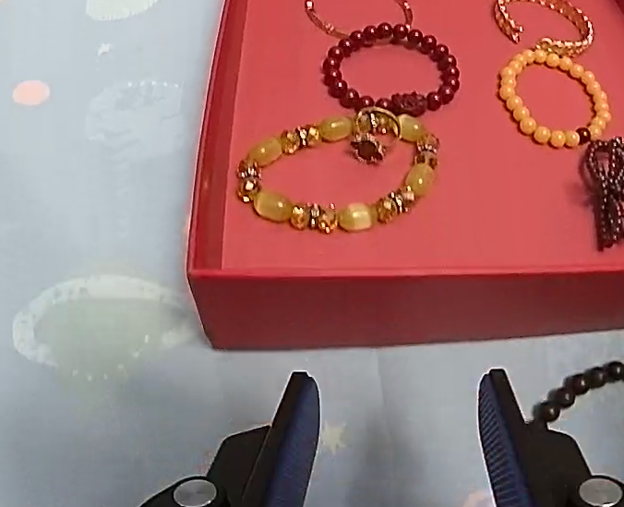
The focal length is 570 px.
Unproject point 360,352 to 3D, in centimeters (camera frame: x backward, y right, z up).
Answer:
(-18.3, 1.5, -3.2)

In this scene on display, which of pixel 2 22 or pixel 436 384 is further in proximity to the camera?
pixel 2 22

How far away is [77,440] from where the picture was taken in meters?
0.164

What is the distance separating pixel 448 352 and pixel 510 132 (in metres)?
0.112

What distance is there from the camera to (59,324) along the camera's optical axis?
0.603 feet

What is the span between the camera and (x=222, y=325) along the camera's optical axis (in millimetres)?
164

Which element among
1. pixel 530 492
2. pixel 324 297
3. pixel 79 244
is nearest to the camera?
pixel 530 492

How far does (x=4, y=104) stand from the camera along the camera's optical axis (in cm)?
23.7

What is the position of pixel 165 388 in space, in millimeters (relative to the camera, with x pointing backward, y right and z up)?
(-175, -48, -43)

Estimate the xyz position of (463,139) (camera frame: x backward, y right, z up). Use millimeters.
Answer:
(-235, 65, 49)

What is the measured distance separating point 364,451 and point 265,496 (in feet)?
0.294

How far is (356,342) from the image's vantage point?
17.8 centimetres

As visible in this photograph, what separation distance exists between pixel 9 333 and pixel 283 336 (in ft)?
0.329

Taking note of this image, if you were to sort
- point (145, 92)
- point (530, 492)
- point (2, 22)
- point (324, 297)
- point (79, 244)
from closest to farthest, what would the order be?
point (530, 492), point (324, 297), point (79, 244), point (145, 92), point (2, 22)

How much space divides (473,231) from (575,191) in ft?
0.180

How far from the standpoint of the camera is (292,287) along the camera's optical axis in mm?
145

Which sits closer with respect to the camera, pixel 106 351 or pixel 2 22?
pixel 106 351

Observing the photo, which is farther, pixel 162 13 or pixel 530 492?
pixel 162 13

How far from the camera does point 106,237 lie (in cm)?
20.2

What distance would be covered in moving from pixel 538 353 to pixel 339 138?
0.115 meters

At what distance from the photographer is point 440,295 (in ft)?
0.498

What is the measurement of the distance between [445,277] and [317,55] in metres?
0.157

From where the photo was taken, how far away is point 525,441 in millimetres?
89
